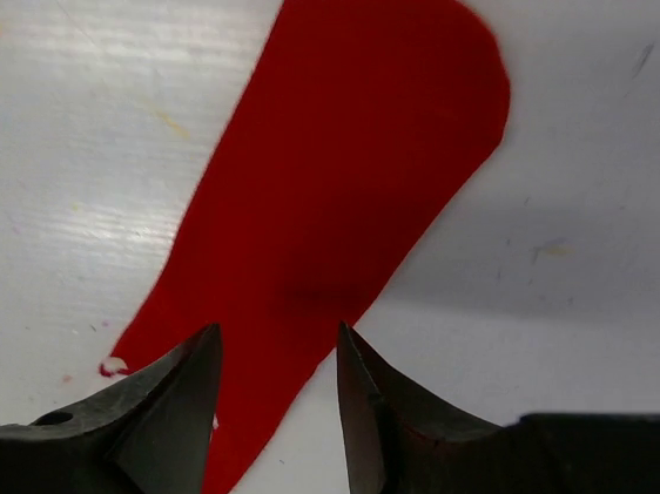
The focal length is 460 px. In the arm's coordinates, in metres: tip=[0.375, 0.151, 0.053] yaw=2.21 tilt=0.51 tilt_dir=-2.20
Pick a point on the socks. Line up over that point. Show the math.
Socks: at (343, 200)
Going straight down, the gripper lands at: (299, 284)
Offset right in the image ≈ 0.016 m
Offset up in the image ≈ 0.035 m
Image right, in the arm's axes = (cos(yaw), sin(yaw)) = (cos(2.21), sin(2.21)) = (-0.597, 0.803)
Image up, in the arm's axes = (-sin(yaw), cos(yaw)) = (-0.803, -0.597)
Move = offset right · image right + offset up · image up = 0.016 · (-0.597, 0.803) + 0.035 · (-0.803, -0.597) = (-0.038, -0.008) m
New position = tip + move = (0.375, 0.151) + (-0.038, -0.008) = (0.337, 0.143) m
Length of the move = √((-0.038)² + (-0.008)²) = 0.039 m
Already lined up (within 0.02 m)? 0.039 ≥ 0.02, so no
